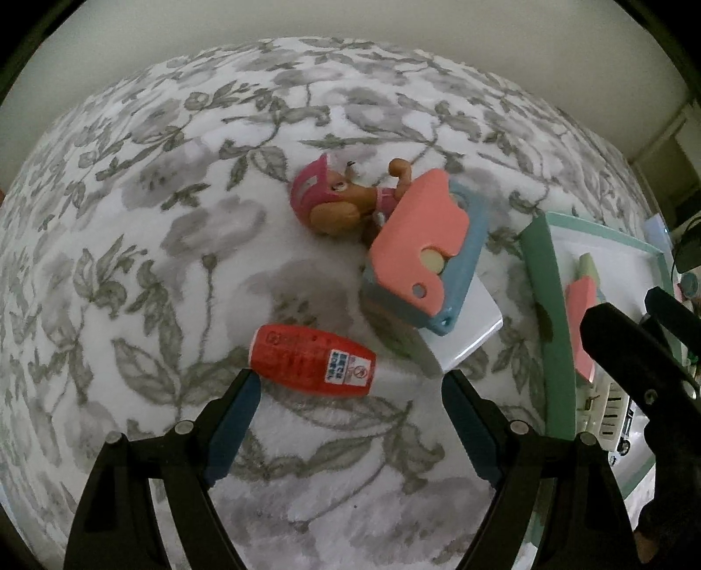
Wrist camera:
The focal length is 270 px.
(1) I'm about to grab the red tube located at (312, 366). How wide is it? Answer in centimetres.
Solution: 2.8 centimetres
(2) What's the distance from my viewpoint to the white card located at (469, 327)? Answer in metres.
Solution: 0.108 metres
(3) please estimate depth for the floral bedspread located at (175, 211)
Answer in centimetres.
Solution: 14.0 centimetres
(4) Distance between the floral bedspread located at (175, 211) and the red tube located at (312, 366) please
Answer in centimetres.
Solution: 13.2 centimetres
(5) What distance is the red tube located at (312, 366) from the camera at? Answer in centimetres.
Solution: 10.6 centimetres
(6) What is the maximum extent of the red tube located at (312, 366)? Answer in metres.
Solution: 0.052 metres
